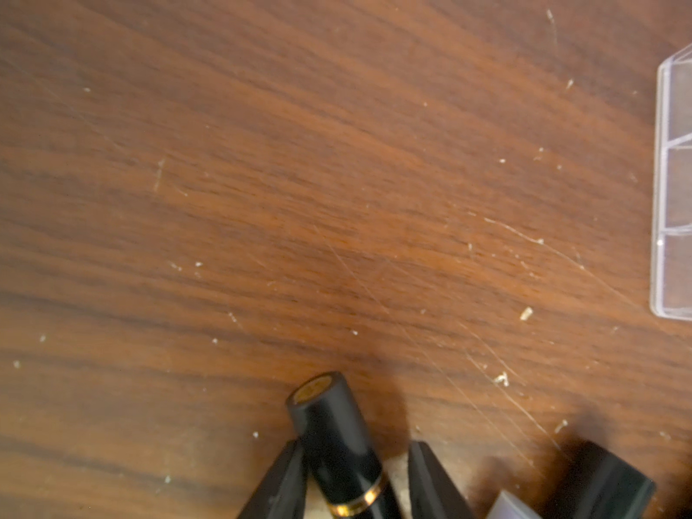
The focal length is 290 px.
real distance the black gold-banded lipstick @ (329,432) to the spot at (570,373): 9 cm
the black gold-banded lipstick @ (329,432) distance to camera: 8 cm
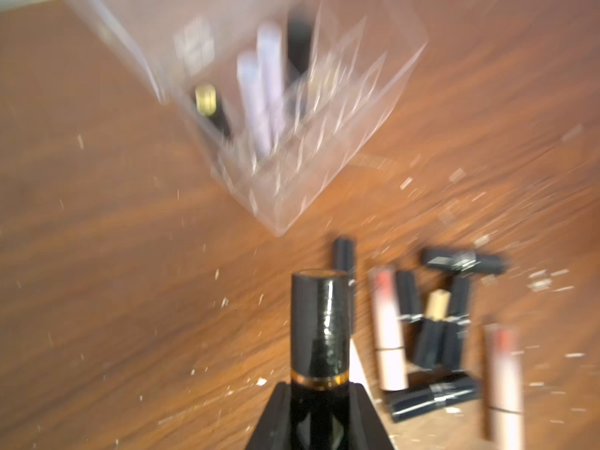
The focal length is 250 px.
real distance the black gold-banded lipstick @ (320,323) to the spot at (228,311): 16 cm
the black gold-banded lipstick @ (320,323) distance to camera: 7 cm
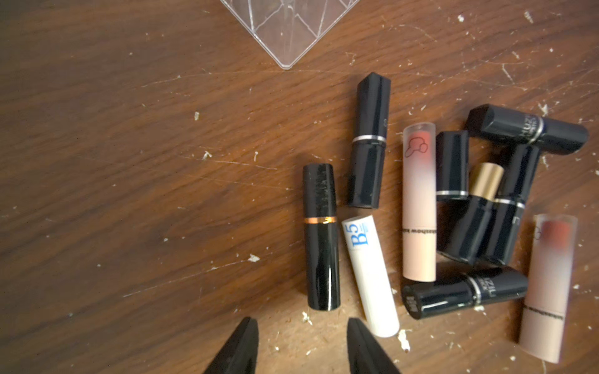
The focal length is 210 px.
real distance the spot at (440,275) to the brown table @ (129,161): 22 cm
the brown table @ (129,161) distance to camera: 13 cm
